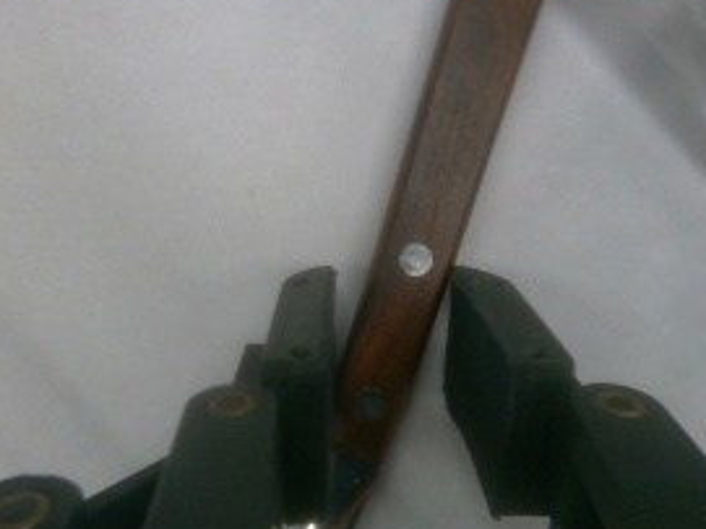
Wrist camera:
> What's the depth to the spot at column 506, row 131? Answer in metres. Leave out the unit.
0.111
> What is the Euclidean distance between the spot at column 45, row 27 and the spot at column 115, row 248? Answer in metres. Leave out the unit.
0.046
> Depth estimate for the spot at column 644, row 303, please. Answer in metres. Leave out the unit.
0.111
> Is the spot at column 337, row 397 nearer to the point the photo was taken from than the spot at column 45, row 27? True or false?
True
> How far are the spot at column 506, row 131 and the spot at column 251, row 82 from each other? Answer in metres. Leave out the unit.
0.051
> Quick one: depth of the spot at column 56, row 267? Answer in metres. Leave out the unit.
0.111
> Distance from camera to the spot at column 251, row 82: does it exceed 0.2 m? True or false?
False
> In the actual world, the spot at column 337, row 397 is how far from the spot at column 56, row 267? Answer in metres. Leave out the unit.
0.064
